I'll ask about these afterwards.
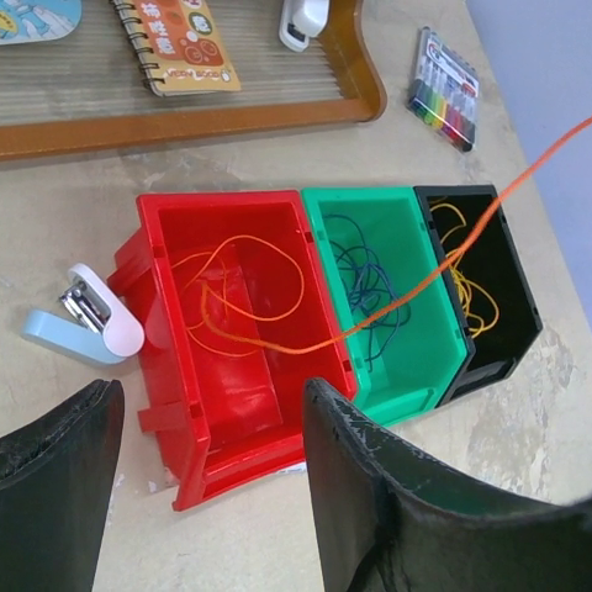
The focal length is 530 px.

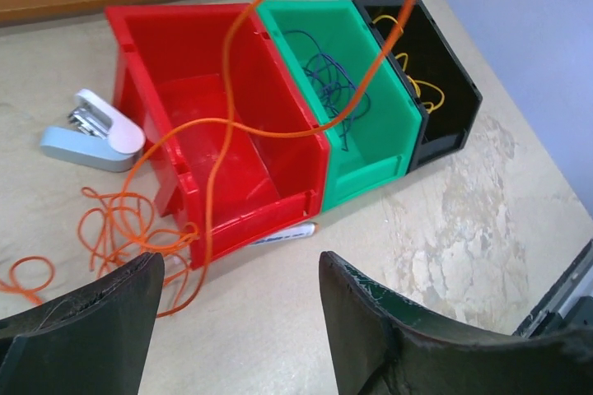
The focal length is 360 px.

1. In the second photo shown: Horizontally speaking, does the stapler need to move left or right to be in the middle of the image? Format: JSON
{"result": "right"}
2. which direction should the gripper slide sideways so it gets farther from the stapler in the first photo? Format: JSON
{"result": "right"}
